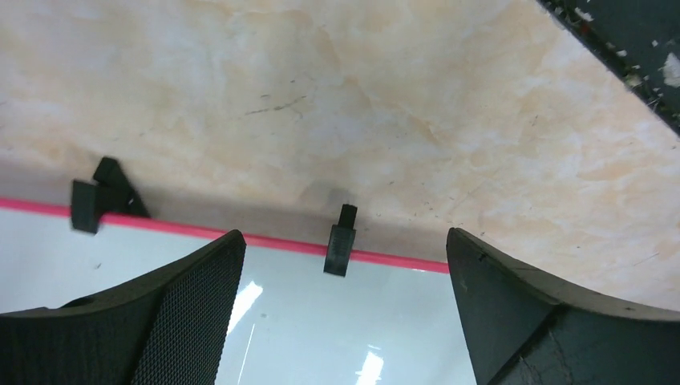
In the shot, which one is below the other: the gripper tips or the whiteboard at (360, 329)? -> the whiteboard at (360, 329)
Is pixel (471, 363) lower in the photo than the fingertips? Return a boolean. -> true
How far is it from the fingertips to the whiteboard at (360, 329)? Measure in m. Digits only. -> 0.069
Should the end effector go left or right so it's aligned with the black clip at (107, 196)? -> left
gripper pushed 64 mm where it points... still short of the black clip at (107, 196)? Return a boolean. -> false
